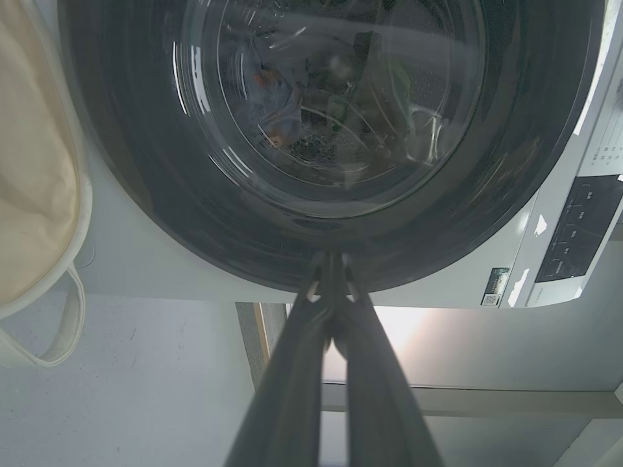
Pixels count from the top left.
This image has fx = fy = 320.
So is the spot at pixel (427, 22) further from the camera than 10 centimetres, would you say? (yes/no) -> Yes.
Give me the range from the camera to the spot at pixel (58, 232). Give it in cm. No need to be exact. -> Maybe 35 centimetres.
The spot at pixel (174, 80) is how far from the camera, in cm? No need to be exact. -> Around 36 centimetres.
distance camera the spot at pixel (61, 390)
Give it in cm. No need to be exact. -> Looks like 62 centimetres.
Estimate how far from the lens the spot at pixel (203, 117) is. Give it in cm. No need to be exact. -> That's 39 centimetres.
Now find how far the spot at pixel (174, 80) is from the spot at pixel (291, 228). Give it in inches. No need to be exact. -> About 8 inches.
